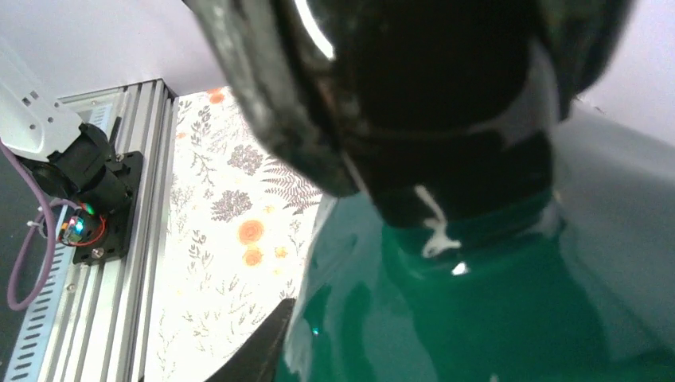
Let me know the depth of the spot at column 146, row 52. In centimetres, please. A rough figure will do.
about 66 cm

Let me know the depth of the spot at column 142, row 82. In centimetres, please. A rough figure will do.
about 70 cm

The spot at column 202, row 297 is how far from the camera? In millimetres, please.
about 427 mm

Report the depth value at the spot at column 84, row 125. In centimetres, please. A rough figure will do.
about 40 cm

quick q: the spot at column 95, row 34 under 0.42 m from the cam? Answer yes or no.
no

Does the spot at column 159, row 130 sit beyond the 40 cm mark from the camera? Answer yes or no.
yes

